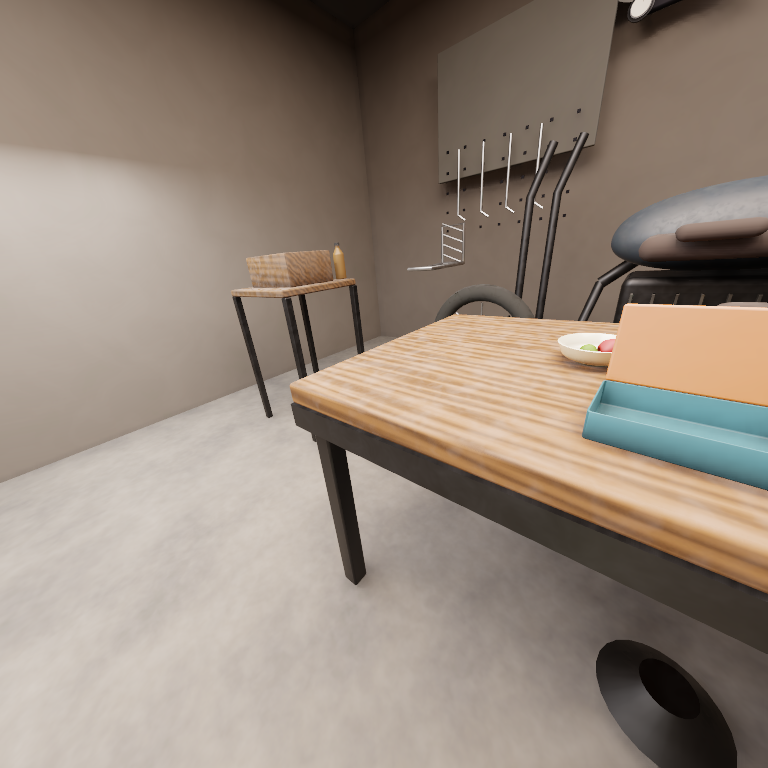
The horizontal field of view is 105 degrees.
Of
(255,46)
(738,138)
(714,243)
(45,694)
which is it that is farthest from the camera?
(255,46)

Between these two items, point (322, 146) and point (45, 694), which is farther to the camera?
point (322, 146)

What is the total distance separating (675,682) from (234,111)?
3.794 meters

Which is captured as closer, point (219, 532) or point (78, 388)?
point (219, 532)

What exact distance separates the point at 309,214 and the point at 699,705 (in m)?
3.708

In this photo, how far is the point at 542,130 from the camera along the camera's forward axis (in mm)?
2164

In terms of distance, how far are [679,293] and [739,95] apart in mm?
1582

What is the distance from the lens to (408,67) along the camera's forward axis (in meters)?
2.800

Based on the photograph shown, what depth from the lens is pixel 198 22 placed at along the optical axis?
2.081 meters

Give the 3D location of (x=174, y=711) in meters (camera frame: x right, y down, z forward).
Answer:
(-0.565, 0.883, 0.791)

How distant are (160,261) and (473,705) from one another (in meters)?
2.935

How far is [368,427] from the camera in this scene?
62.9cm

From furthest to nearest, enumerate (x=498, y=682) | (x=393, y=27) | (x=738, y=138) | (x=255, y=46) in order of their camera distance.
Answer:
(x=393, y=27), (x=255, y=46), (x=738, y=138), (x=498, y=682)

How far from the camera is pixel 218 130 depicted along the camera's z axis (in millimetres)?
2294

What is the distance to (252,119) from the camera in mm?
2459

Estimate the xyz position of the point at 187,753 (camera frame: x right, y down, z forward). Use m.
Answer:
(-0.482, 0.907, 0.720)

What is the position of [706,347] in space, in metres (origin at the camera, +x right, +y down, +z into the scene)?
(0.489, -0.055, 0.445)

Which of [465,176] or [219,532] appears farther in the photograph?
[465,176]

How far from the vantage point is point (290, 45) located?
8.440ft

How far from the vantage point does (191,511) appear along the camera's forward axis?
4.755 ft

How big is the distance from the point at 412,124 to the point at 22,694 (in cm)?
431.8

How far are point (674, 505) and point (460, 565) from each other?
91.8 centimetres

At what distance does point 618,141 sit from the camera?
211.6 cm
